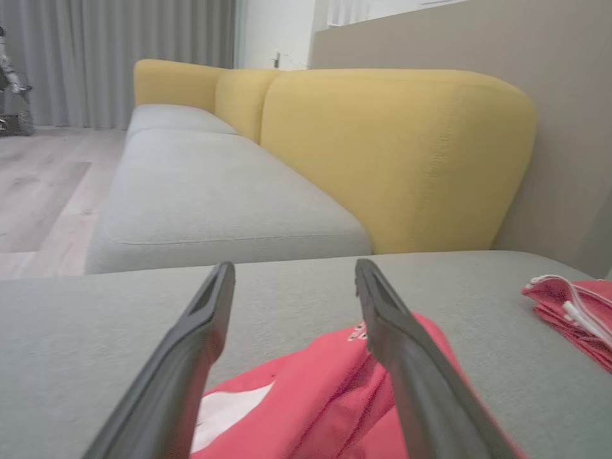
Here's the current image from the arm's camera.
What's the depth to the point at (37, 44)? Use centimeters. 267.8 cm.
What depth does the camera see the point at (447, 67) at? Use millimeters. 954 mm.
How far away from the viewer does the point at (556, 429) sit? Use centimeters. 23.8 cm.
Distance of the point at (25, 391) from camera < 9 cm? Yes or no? No.
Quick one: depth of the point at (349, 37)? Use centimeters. 139.9 cm.
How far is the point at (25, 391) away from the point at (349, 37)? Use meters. 1.585 m.
